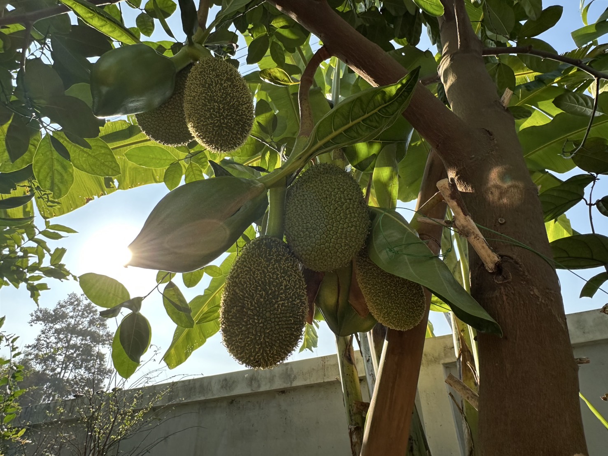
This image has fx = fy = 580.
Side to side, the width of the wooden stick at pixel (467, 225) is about 0.7 in.
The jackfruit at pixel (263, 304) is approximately 3.7 in in width.
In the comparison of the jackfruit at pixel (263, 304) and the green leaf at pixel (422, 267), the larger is the green leaf.
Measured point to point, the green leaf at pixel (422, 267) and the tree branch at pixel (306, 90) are 12.2 in apart.
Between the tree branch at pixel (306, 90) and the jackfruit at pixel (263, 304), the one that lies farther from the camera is the tree branch.
